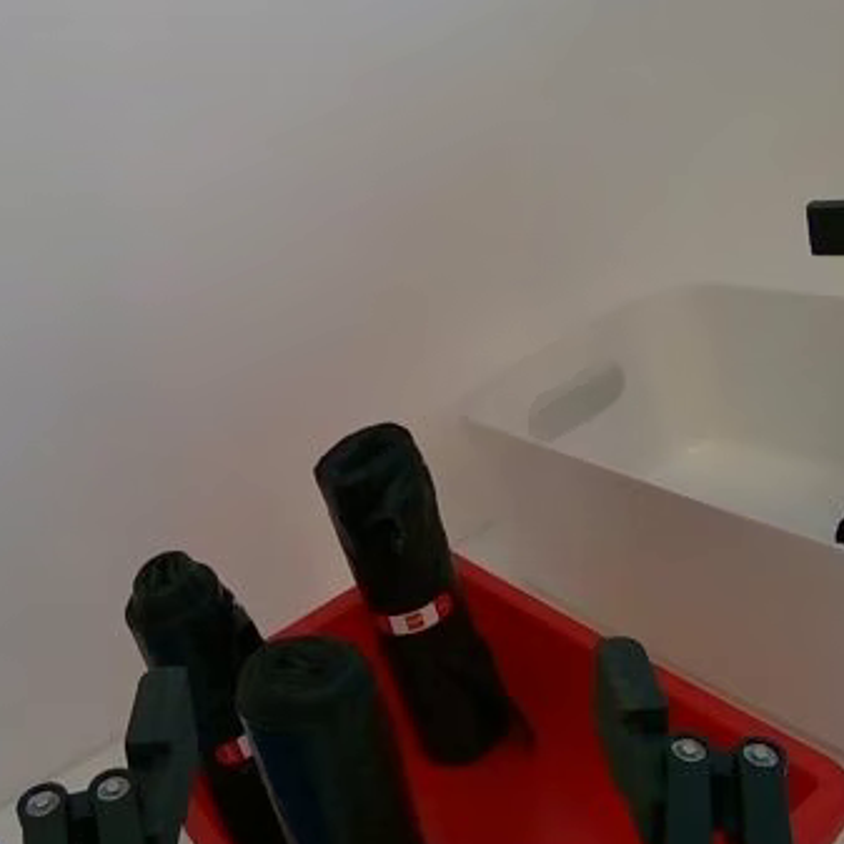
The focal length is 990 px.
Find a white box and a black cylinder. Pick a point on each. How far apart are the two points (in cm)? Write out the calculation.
White box: pixel (684, 449), depth ~ 63.3 cm
Black cylinder: pixel (311, 707), depth ~ 27.0 cm
Difference across the image ~ 22.7 cm
Depth difference = 63.3 - 27.0 = 36.3 cm
Total distance = sqrt(difference across the image**2 + depth difference**2) = sqrt(22.7**2 + 36.3**2) = 42.8 cm
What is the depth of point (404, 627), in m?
0.42
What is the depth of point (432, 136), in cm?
57.0
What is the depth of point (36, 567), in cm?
49.9
